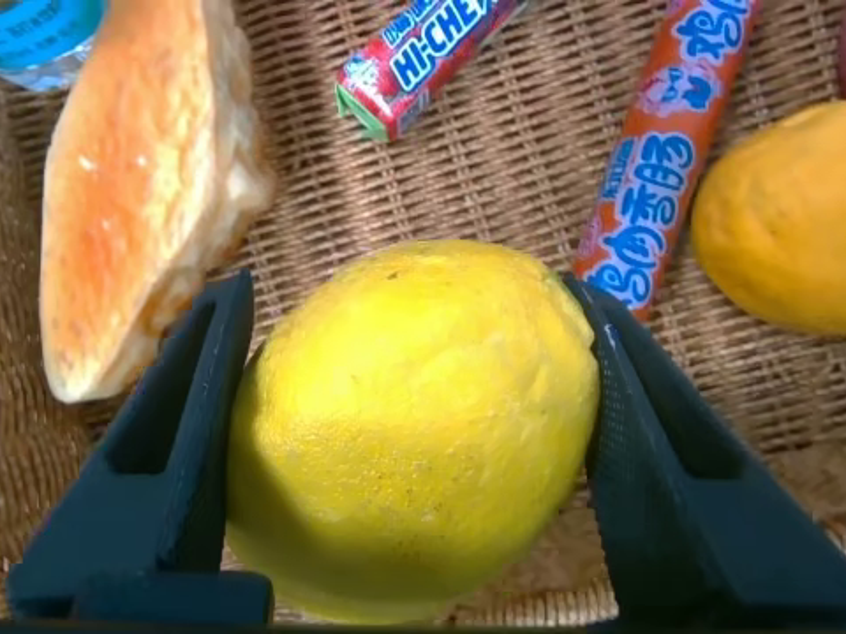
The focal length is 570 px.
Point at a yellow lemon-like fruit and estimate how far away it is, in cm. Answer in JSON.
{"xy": [415, 414], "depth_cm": 9.0}
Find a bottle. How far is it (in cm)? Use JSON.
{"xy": [30, 36], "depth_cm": 19.8}
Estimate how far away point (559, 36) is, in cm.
22.1
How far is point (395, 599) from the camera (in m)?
0.10
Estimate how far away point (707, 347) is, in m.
0.21
